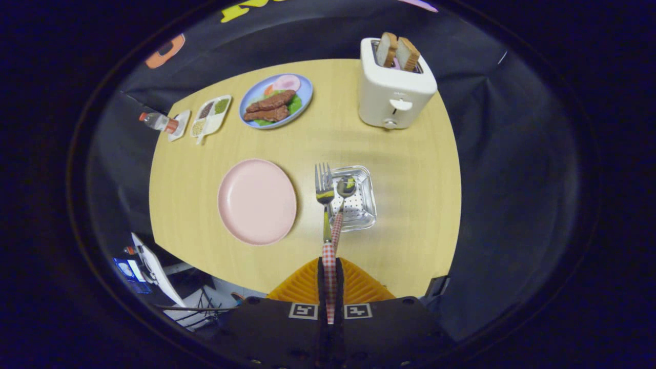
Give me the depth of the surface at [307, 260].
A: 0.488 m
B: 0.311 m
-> B: 0.311 m
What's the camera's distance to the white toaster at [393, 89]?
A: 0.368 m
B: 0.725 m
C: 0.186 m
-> C: 0.186 m
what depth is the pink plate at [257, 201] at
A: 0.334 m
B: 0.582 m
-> A: 0.334 m
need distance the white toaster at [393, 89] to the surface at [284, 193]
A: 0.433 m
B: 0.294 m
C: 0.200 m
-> B: 0.294 m
